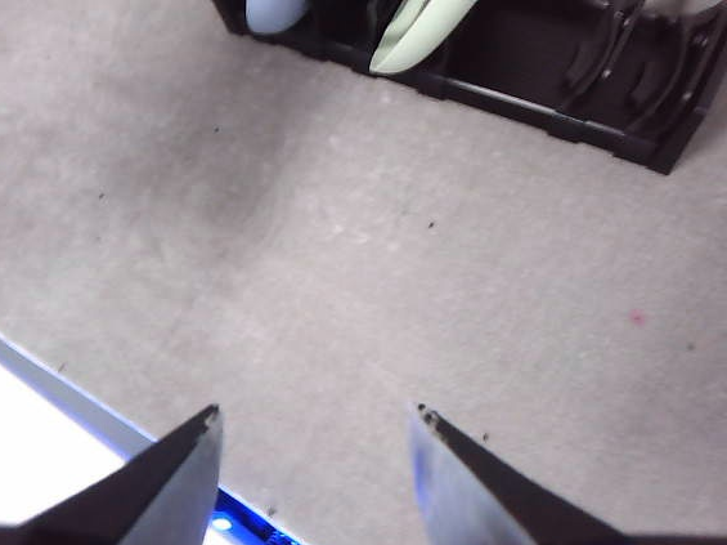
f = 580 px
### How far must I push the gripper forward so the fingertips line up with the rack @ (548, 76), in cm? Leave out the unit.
38.2

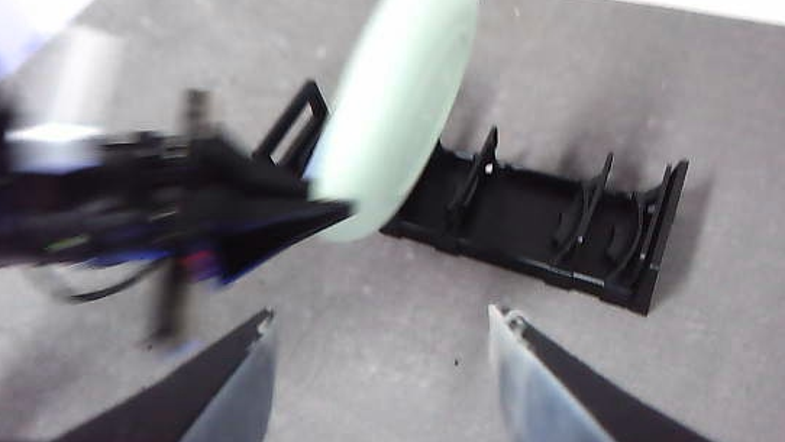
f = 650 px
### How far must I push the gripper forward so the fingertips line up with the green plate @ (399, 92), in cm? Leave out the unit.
28.0

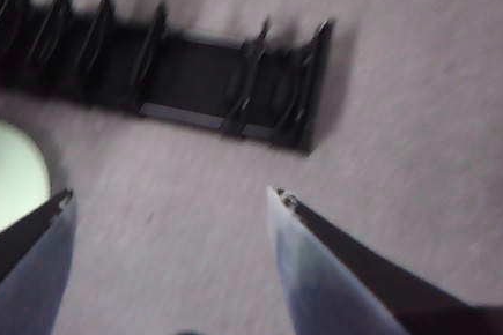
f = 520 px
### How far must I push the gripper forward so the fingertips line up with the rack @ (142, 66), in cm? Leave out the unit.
42.9

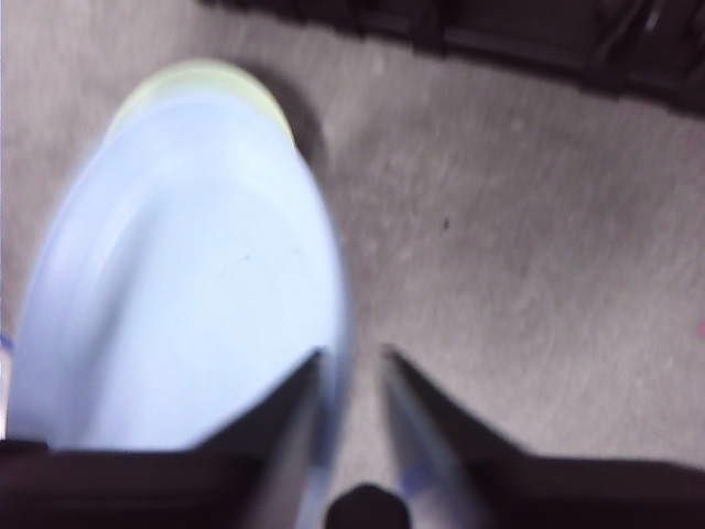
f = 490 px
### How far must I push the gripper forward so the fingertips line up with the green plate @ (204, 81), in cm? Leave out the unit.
28.9

